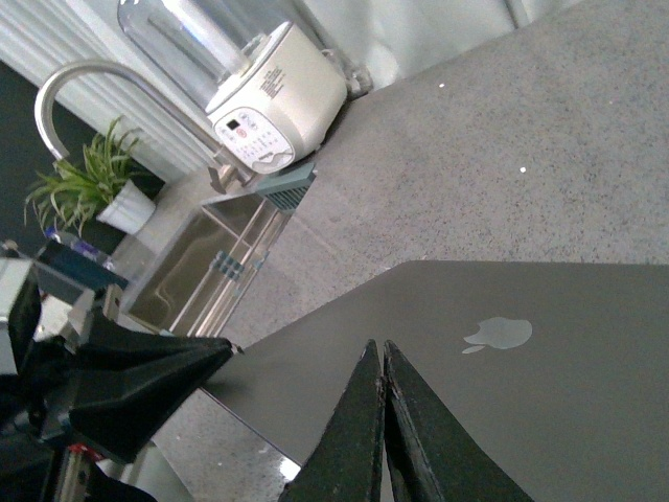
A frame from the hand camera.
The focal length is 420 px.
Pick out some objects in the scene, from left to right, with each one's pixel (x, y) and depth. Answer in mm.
- green potted plant: [104, 189], 1431 mm
- metal faucet: [229, 168], 890 mm
- white kitchen appliance: [268, 93], 656 mm

